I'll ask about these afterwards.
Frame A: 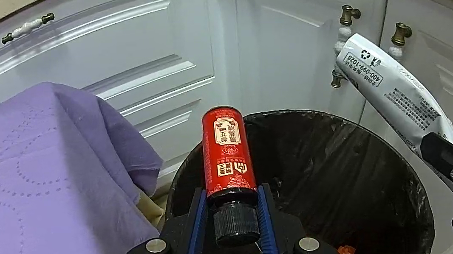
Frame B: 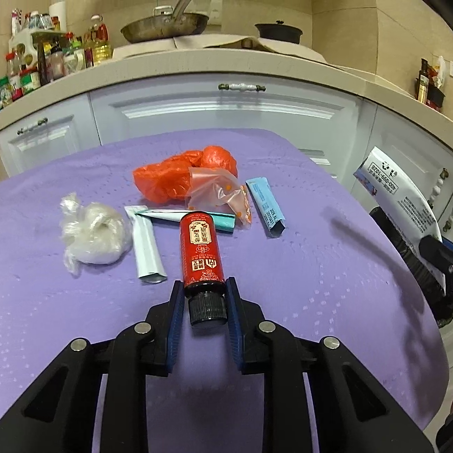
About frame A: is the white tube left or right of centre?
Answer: right
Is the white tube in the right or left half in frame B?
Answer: left
